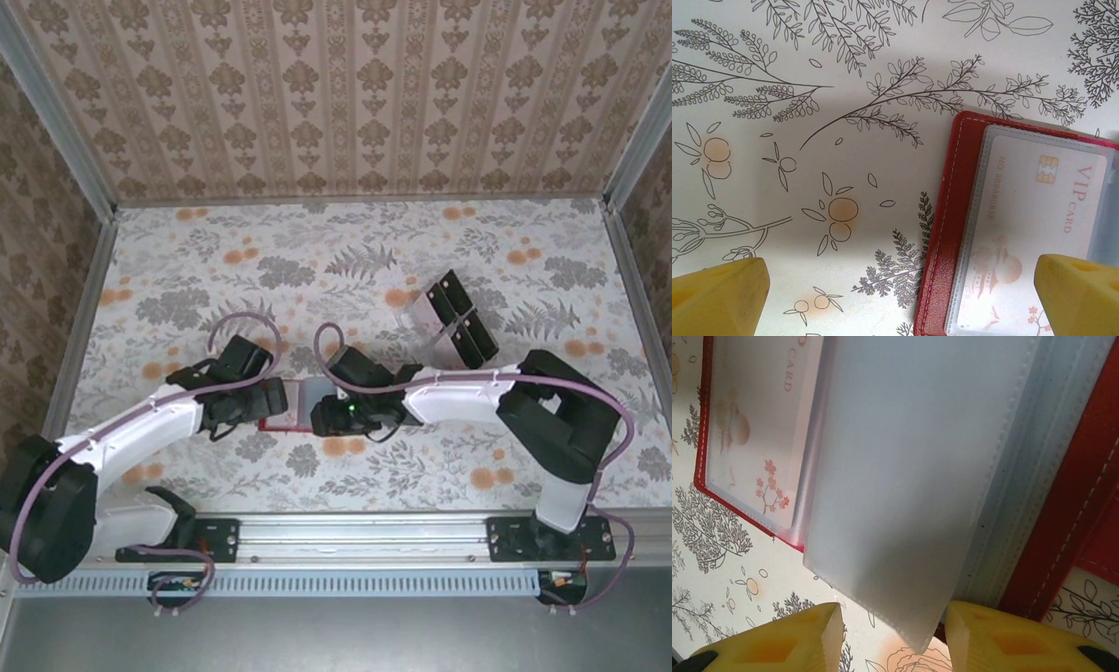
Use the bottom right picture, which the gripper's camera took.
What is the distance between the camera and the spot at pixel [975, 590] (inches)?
3.4 inches
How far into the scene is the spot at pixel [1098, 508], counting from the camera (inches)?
2.8 inches
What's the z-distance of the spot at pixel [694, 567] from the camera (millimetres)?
180 millimetres
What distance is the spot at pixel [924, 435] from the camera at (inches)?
2.9 inches
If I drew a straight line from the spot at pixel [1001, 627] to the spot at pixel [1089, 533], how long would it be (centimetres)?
3.1 centimetres
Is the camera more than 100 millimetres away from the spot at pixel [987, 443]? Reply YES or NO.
NO
